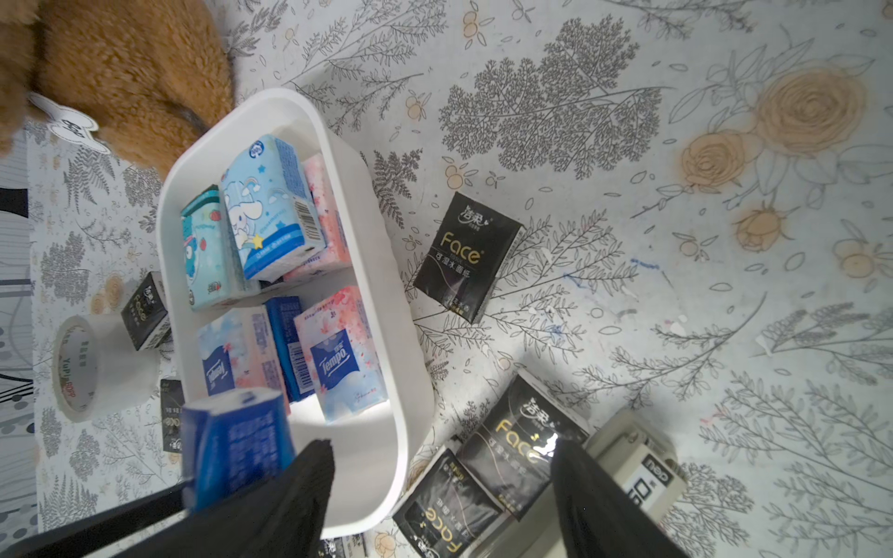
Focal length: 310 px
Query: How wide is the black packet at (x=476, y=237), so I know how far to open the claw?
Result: ~4.4 cm
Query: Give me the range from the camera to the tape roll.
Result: ~29.9 cm
